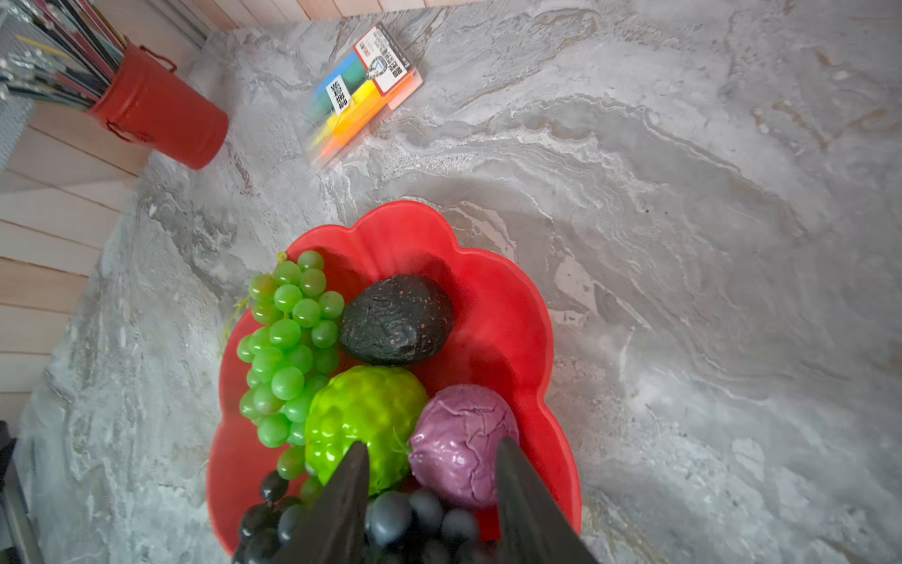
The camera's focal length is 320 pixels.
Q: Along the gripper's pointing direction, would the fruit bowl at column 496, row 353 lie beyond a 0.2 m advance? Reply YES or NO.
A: NO
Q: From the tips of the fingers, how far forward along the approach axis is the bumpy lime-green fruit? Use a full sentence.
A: Ignoring sideways offset, the bumpy lime-green fruit is ahead of the fingertips along the gripper's axis by 0.063 m.
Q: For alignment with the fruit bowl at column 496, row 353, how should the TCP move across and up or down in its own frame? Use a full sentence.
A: The sideways and vertical offset from the gripper's axis to the fruit bowl at column 496, row 353 is 0.038 m right and 0.041 m down.
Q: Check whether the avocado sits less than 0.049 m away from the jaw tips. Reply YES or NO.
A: NO
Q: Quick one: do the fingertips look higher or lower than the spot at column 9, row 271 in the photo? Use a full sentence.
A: In the photo, the fingertips appear lower than the spot at column 9, row 271.
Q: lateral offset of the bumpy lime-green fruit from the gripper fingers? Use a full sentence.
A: In the left-right direction, the bumpy lime-green fruit is displaced from the claw by 0.035 m left.
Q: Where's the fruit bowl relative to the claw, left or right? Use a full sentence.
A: To center on the fruit bowl, the arm must translate right.
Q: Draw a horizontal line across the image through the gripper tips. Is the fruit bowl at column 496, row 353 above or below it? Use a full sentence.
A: In the image, the fruit bowl at column 496, row 353 is above the gripper tips.
